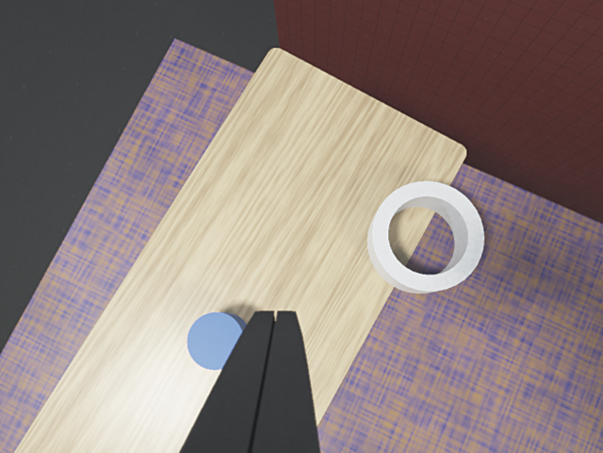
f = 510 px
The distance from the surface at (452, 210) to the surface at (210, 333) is 26.0 cm.
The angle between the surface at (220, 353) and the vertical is 90°.
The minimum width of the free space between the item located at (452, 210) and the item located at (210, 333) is 14.4 cm.
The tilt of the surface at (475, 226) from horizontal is 0°.
